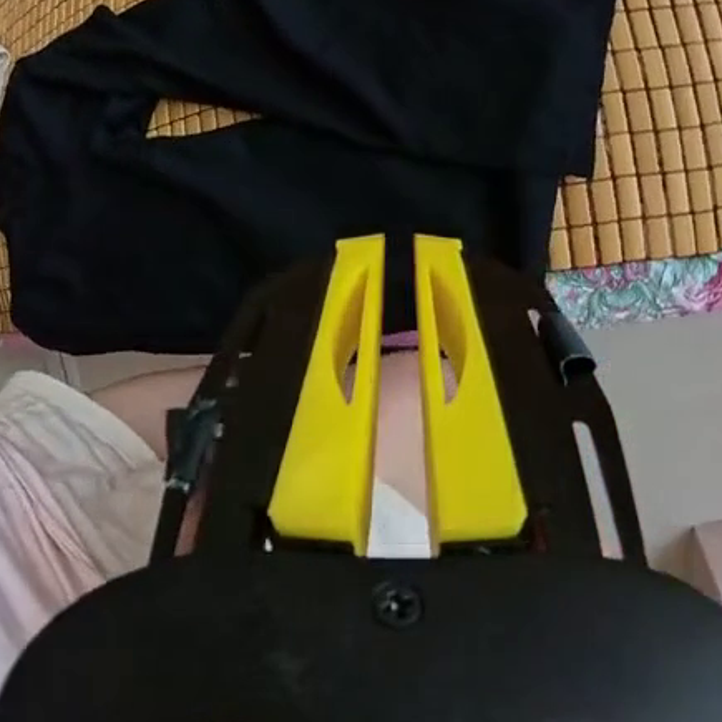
Input: What is the distance between the surface at column 387, row 146 and the surface at column 12, row 22, measured point to point?
Output: roughly 0.814m
Input: Estimate the distance that separates the surface at column 410, row 103 and the surface at column 521, row 25.
Output: roughly 0.135m
Input: How far from the camera would you say the surface at column 12, row 22 is?
Output: roughly 0.574m
Input: What depth does the camera see the surface at column 521, row 25 at?
Output: roughly 0.337m
Input: How far does the surface at column 241, row 52 lie from the point of view of this shot?
Output: roughly 0.433m
Input: What depth does the camera see the surface at column 185, row 165 at?
Output: roughly 0.494m
Input: I want to know how far the surface at column 410, row 103 is from the camera.
Output: roughly 0.401m
Input: What's the camera depth reading for the surface at column 387, row 146?
Output: roughly 0.423m
